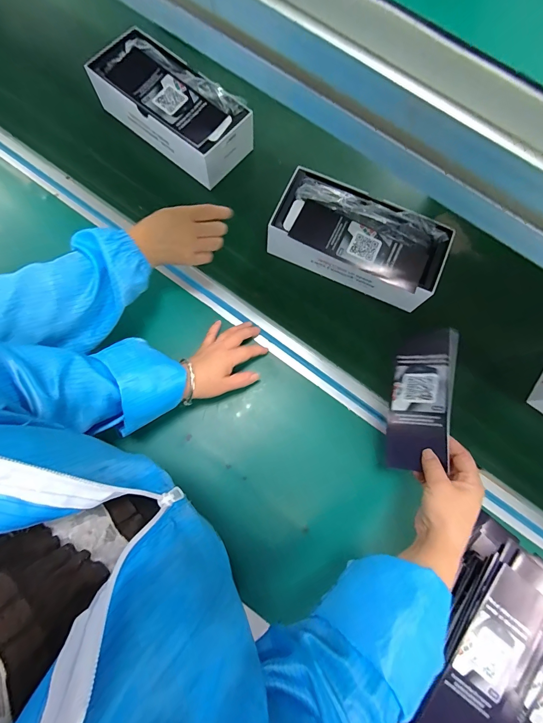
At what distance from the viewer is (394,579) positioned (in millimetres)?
329

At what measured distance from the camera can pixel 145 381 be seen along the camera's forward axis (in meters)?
0.405

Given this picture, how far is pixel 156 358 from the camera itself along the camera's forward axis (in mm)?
426

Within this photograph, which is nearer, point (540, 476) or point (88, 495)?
point (88, 495)

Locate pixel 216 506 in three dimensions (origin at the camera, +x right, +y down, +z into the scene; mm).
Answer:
(-82, 216, 500)

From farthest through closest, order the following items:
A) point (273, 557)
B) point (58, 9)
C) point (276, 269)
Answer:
point (58, 9) → point (276, 269) → point (273, 557)

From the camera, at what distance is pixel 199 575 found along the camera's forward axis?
228 mm

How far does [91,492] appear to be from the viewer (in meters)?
0.190

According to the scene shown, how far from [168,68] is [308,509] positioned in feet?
2.413

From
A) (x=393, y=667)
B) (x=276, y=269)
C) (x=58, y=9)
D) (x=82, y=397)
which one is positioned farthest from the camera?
(x=58, y=9)

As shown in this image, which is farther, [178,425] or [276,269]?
[276,269]

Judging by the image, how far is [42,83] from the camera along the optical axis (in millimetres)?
616

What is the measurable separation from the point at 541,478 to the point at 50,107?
1031 millimetres

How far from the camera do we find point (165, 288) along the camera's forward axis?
1.690 feet

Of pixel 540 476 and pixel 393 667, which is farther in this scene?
pixel 540 476

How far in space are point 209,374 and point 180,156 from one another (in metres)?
0.382

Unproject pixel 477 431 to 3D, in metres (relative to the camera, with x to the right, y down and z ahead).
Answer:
(0.320, 0.109, 0.521)

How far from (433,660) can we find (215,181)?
27.15 inches

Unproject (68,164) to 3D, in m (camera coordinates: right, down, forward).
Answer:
(-0.347, -0.339, 0.574)

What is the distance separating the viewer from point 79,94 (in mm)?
577

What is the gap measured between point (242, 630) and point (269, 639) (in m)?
0.106

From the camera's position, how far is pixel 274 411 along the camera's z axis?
51.2cm

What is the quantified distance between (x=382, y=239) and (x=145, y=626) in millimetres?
513
